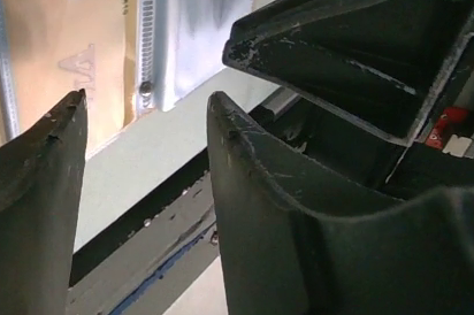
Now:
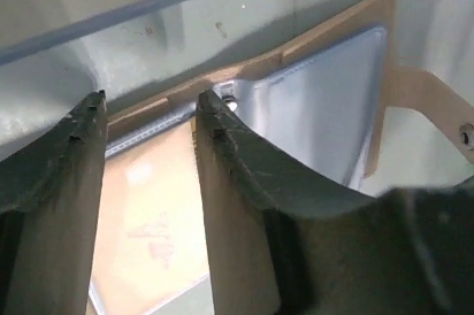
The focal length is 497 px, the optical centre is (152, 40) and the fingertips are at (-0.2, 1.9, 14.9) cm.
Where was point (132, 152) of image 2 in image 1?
out of view
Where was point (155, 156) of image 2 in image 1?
out of view
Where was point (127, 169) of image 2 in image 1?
out of view
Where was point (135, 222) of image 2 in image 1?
[66, 51]
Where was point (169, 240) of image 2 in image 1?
[92, 82]
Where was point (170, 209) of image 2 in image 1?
[98, 42]
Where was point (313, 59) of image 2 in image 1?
out of view
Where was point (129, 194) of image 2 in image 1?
[66, 10]
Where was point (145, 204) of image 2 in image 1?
[78, 29]
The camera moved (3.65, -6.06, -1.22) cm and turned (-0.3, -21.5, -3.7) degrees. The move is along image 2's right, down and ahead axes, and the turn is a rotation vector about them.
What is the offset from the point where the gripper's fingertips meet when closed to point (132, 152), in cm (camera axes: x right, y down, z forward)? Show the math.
Match in image 1: out of view, so can't triangulate
Estimated depth ~ 16.1 cm
Right of the camera = (x - centre x) * depth / focal length = (132 - 152) * 16.1 / 497 = -0.6 cm
Down from the camera = (y - centre y) * depth / focal length = (152 - 40) * 16.1 / 497 = 3.6 cm
From the fingertips = (right, down, depth) - fingertips = (-0.6, 3.6, 16.1) - (-0.2, 1.9, 14.9) = (-0.4, 1.7, 1.2) cm
Would closing now pinch that exact spot? no
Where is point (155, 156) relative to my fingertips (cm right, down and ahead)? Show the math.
Match in image 1: out of view, so can't triangulate
Estimated depth ~ 16.6 cm
Right of the camera = (x - centre x) * depth / focal length = (155 - 152) * 16.6 / 497 = 0.1 cm
Down from the camera = (y - centre y) * depth / focal length = (156 - 40) * 16.6 / 497 = 3.9 cm
From the fingertips = (right, down, depth) - fingertips = (0.1, 3.9, 16.6) - (-0.2, 1.9, 14.9) = (0.3, 2.0, 1.7) cm
Would closing now pinch that exact spot? no
